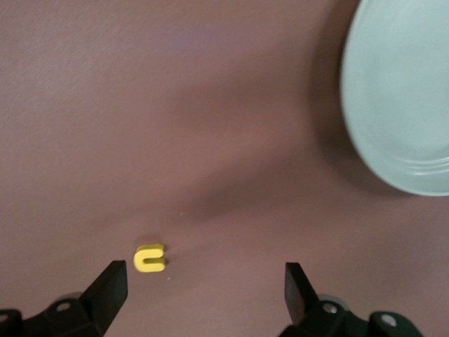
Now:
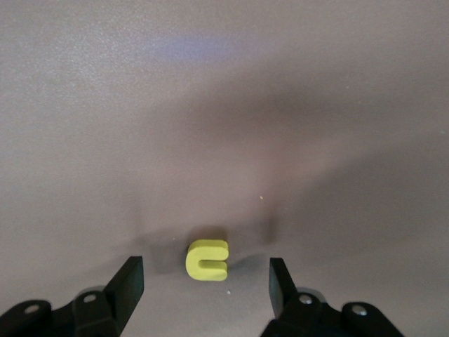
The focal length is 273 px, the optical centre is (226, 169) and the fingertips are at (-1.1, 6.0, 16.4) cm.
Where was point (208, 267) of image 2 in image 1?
[149, 263]
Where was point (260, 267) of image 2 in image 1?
[190, 259]
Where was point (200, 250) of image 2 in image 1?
[143, 252]
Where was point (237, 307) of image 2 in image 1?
[177, 287]
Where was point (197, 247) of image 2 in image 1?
[141, 250]
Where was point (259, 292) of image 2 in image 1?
[193, 275]
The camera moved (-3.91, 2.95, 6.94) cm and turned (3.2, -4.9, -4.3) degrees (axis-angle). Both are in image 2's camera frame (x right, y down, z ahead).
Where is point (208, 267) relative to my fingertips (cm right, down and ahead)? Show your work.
Match in image 1: (149, 263)
Lens distortion: small
With the camera's turn undone = (149, 263) rotated by (-3.2, 4.9, 4.3) degrees = (165, 273)
Parallax in x = 165 − 208 = -43 px
Pixels from centre = 165 − 226 = -61 px
Depth = (focal length × move right − pixels from centre × move ahead) ÷ parallax = (273 × (-3.91) − (-61) × 6.94) ÷ (-43) = (-1067.43 − (-423.34)) ÷ (-43) = -644.09 ÷ (-43) = 15.0 cm
Right of the camera = (x − centre x) × depth ÷ focal length = (208 − 226) × 15.0 ÷ 273 = -1.0 cm
Down from the camera = (y − centre y) × depth ÷ focal length = (267 − 169) × 15.0 ÷ 273 = 5.4 cm
Offset = (right, down, depth) − fingertips = (-1.0, 5.4, 15.0) − (-1.1, 6.0, 16.4) = (0.1, -0.6, -1.4) cm
Between the fingers? yes
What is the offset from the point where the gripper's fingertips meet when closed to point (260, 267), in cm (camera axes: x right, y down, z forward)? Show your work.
Match in image 1: (190, 259)
Lens distortion: small
With the camera's turn undone = (190, 259) rotated by (-3.2, 4.9, 4.3) degrees = (206, 273)
Parallax in x = 206 − 260 = -54 px
Pixels from centre = 206 − 226 = -20 px
Depth = (focal length × move right − pixels from centre × move ahead) ÷ parallax = (273 × (-3.91) − (-20) × 6.94) ÷ (-54) = (-1067.43 − (-138.8)) ÷ (-54) = -928.63 ÷ (-54) = 17.2 cm
Right of the camera = (x − centre x) × depth ÷ focal length = (260 − 226) × 17.2 ÷ 273 = 2.1 cm
Down from the camera = (y − centre y) × depth ÷ focal length = (267 − 169) × 17.2 ÷ 273 = 6.2 cm
Offset = (right, down, depth) − fingertips = (2.1, 6.2, 17.2) − (-1.1, 6.0, 16.4) = (3.2, 0.2, 0.8) cm
Between the fingers? maybe
